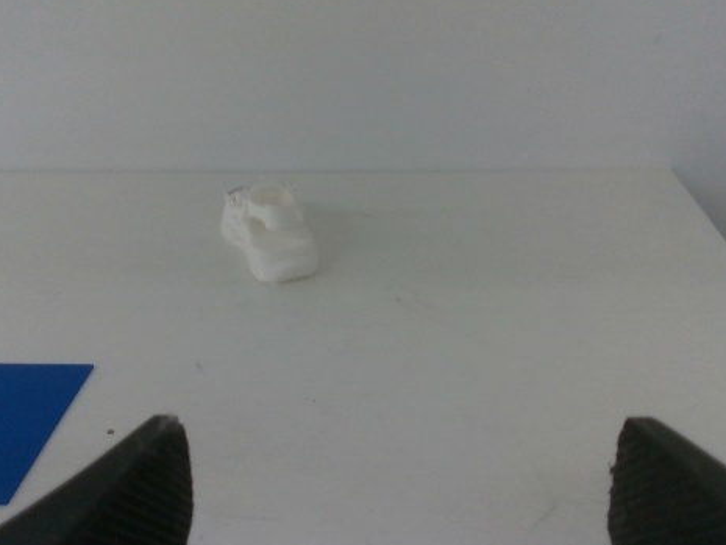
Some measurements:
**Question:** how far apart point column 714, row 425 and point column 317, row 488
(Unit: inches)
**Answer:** 7.9

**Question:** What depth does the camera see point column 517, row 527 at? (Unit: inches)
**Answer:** 12.0

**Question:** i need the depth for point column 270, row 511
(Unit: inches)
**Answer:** 12.4

